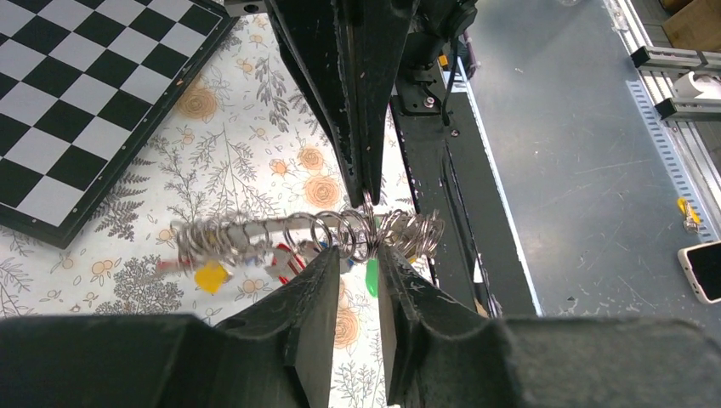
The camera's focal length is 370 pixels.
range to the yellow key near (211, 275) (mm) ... 345
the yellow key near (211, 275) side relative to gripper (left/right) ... left
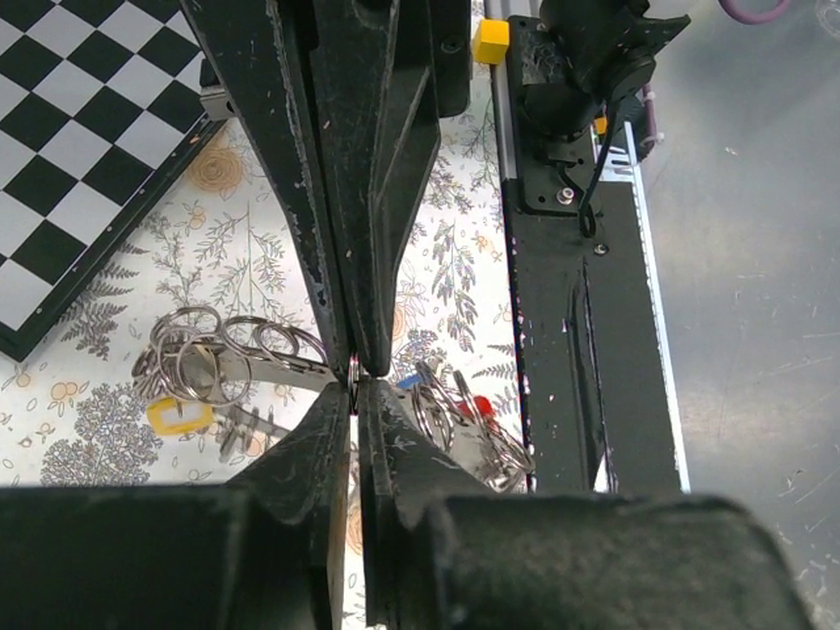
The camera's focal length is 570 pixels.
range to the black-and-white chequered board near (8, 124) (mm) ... 395
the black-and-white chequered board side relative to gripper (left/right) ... left
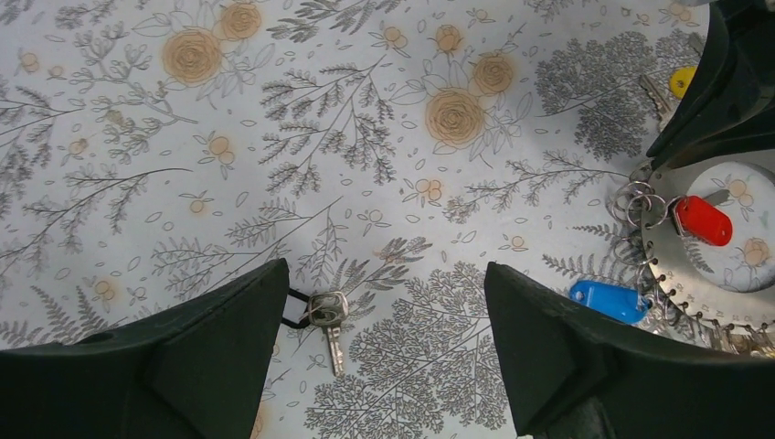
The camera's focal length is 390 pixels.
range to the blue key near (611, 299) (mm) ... 252
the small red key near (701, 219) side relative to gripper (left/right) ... right
